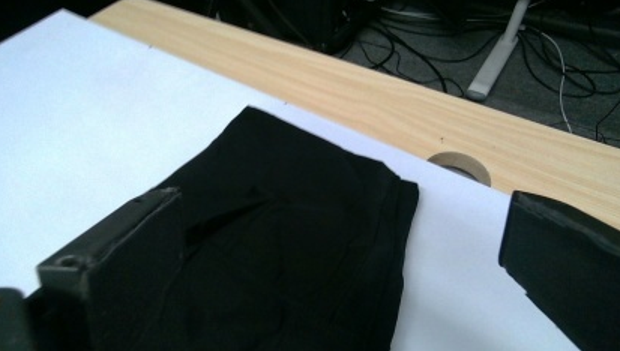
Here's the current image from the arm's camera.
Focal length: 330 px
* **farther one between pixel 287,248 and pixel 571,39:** Pixel 571,39.
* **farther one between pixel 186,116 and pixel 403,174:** Pixel 186,116.
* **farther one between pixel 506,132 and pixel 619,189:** Pixel 506,132.
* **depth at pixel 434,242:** 8 in.
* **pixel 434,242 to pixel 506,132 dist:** 5 in.
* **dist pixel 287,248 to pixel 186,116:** 7 in.
